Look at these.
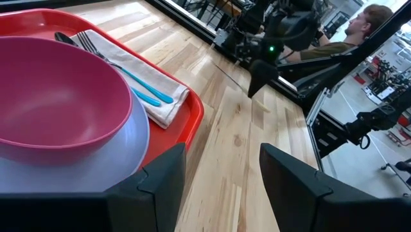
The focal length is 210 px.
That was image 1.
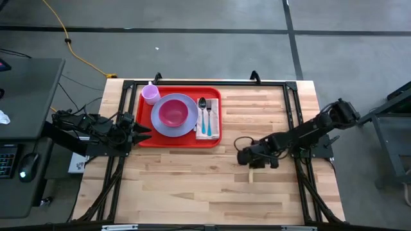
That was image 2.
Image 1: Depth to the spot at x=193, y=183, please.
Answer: The depth of the spot at x=193, y=183 is 31.7 cm.
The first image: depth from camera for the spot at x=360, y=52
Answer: As far as I can tell, the spot at x=360, y=52 is 62.9 cm from the camera.
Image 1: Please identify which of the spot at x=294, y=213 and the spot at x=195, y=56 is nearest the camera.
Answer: Of the spot at x=294, y=213 and the spot at x=195, y=56, nearest the camera position is the spot at x=294, y=213.
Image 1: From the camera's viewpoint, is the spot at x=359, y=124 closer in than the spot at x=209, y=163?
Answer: No.
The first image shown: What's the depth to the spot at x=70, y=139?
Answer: The estimated depth of the spot at x=70, y=139 from the camera is 25.1 cm.
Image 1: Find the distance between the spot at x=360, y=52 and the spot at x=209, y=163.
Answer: The direct distance between the spot at x=360, y=52 and the spot at x=209, y=163 works out to 60.4 cm.
